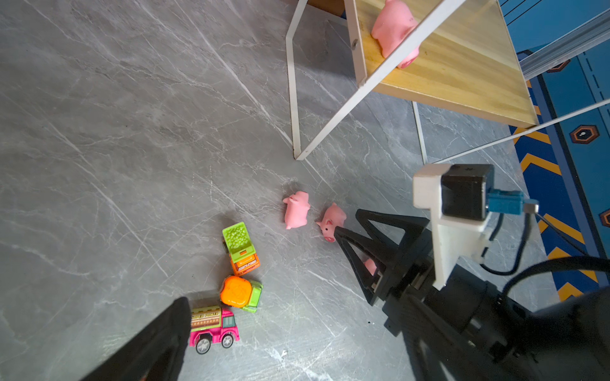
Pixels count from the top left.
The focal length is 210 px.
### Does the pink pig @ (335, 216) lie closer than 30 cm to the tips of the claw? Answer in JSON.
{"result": true}

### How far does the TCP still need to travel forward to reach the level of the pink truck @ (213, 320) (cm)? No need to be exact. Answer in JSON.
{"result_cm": 7}

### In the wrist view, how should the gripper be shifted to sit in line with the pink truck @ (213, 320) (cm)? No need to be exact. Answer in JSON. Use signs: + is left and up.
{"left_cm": 8, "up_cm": -12}

